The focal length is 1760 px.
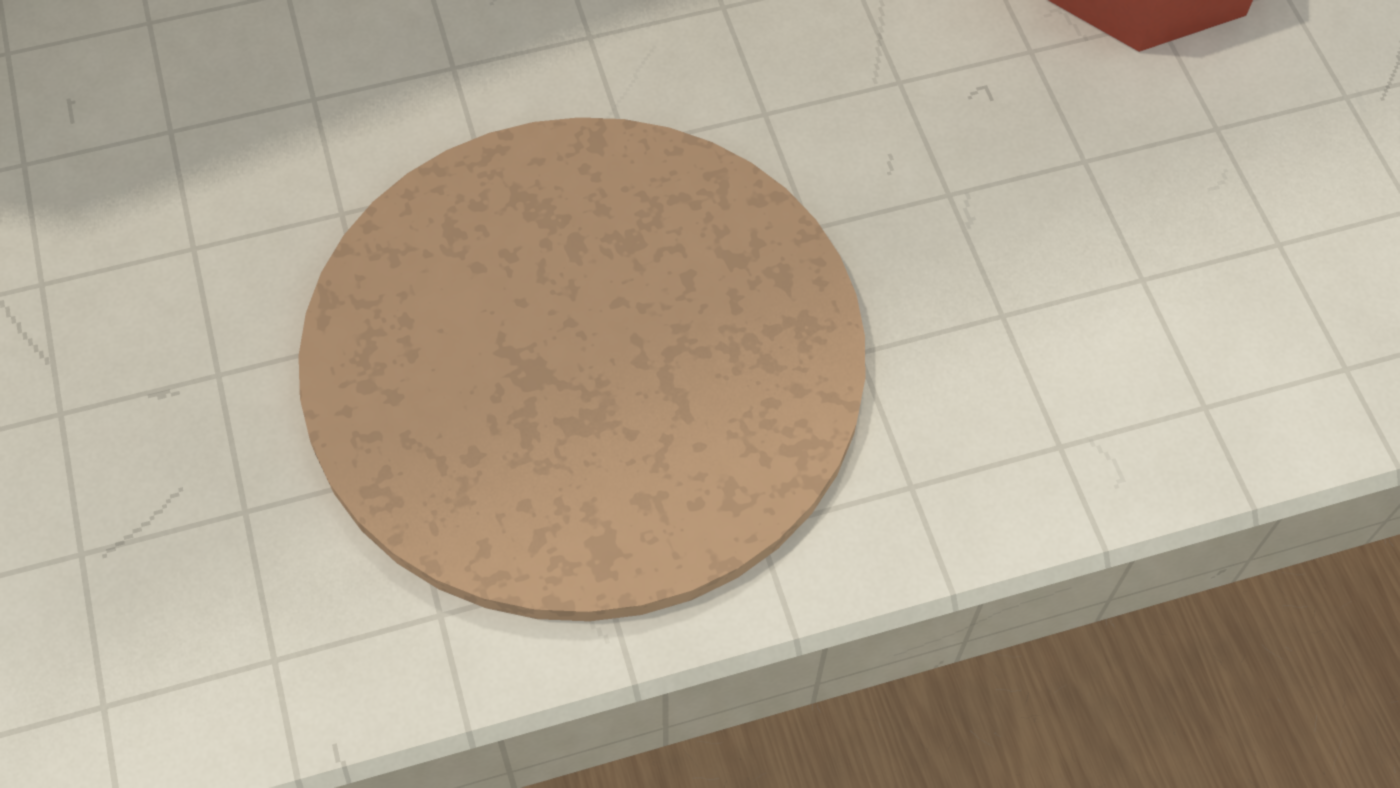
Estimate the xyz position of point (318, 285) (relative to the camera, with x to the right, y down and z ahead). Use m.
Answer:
(-0.062, -0.018, 0.284)

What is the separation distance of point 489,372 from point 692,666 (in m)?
0.057

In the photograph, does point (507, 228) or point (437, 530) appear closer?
point (437, 530)

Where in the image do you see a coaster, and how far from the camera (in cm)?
(582, 368), 27.8 cm

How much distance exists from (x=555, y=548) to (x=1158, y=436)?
0.097 meters

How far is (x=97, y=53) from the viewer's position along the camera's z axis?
0.311 m

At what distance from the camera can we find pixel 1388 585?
1.134 metres

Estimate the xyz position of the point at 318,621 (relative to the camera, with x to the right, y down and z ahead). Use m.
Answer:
(-0.057, 0.034, 0.262)

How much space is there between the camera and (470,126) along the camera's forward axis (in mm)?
305

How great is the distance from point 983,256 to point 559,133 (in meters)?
0.075

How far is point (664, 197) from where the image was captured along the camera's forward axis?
0.293 metres

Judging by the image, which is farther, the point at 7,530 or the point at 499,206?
the point at 499,206

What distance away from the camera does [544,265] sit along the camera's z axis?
0.941ft

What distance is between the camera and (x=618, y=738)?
271mm

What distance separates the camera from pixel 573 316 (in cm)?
28.2

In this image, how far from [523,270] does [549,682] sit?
0.226 feet

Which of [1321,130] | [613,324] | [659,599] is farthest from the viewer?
[1321,130]

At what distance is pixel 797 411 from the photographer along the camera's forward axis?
275mm
